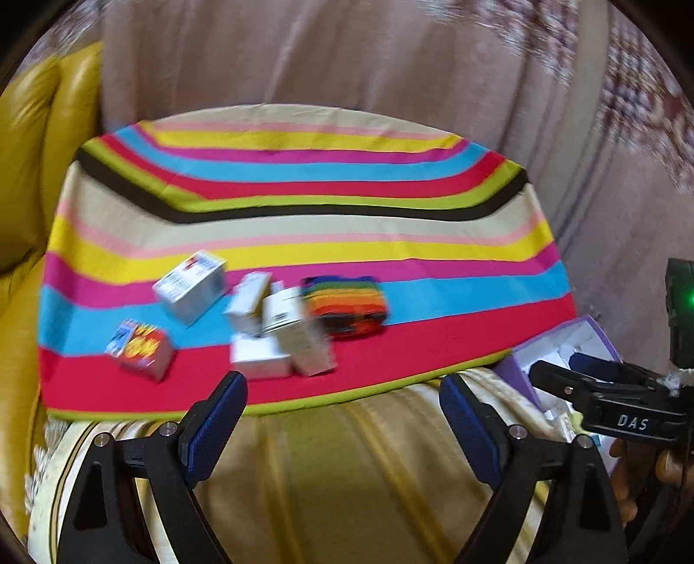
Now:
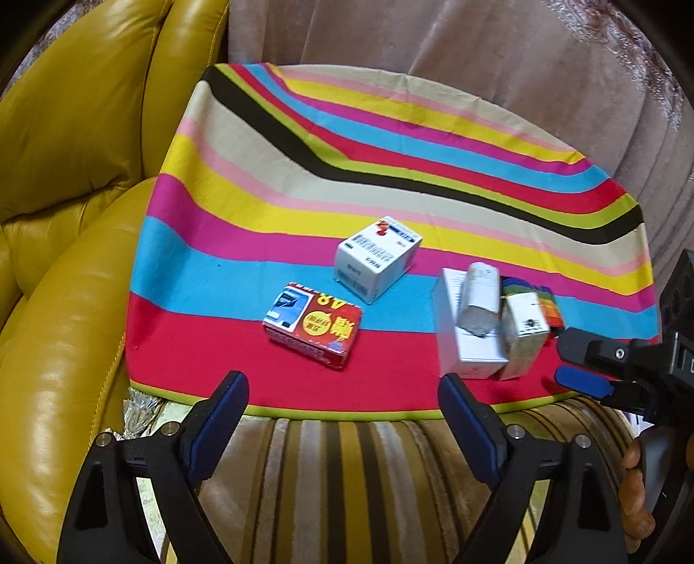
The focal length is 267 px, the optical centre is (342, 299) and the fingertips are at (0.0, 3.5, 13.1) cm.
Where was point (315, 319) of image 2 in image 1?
[132, 345]
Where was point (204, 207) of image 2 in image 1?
[80, 272]
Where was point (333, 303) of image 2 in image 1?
[146, 331]
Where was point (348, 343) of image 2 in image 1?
[162, 361]
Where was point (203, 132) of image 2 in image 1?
[76, 209]
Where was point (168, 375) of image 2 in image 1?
[69, 402]
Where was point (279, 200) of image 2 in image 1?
[138, 253]
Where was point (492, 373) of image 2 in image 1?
[286, 370]
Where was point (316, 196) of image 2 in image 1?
[169, 243]
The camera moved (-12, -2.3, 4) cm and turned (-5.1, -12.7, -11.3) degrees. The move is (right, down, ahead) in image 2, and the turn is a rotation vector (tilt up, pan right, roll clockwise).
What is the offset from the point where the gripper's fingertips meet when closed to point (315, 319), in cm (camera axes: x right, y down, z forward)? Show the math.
Same point in image 1: (132, 345)
Lens distortion: too large to triangulate
Depth by eye ≈ 17.0 cm
Right of the camera = (x - centre x) * depth / focal length = (315 - 342) * 17.0 / 267 = -1.7 cm
Down from the camera = (y - centre y) * depth / focal length = (319 - 299) * 17.0 / 267 = 1.3 cm
From the fingertips = (right, down, depth) - fingertips = (-1.7, 1.3, 17.0) - (0.0, 3.5, 13.1) = (-1.7, -2.2, 3.9) cm
Between the fingers? no
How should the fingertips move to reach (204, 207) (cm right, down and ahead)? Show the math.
Same point in image 1: (80, 272)
Lens distortion: too large to triangulate
Depth by eye ≈ 22.9 cm
Right of the camera ≈ -13.6 cm
Down from the camera ≈ -9.1 cm
From the fingertips = (right, down, depth) - fingertips = (-13.6, -9.1, 22.9) - (0.0, 3.5, 13.1) = (-13.6, -12.6, 9.8) cm
Between the fingers? no
